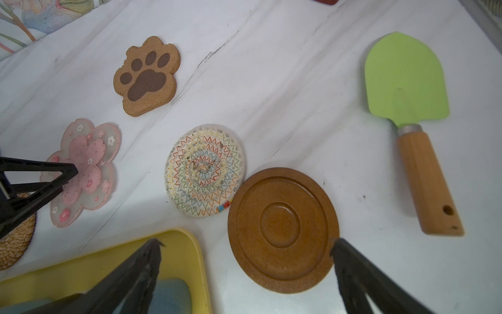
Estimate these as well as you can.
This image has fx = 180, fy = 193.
How much further along its pointing direction must the tool tip go to reach the level of the green spatula at pixel <404, 78> in metres? Leave out the unit.
Answer: 0.131
How much further along its pointing direction must the tool tip go to reach the level of the dark-brown wooden disc at pixel <282, 228> in metres? Leave out the unit.
Answer: 0.065
How far sideways must you move the gripper to be aligned with the dark-brown wooden disc at pixel <282, 228> in metres?
Answer: right 0.041
Aligning with the green spatula at pixel <404, 78>. Lateral correction? Vertical correction in metres?
Answer: right 0.170, up 0.066
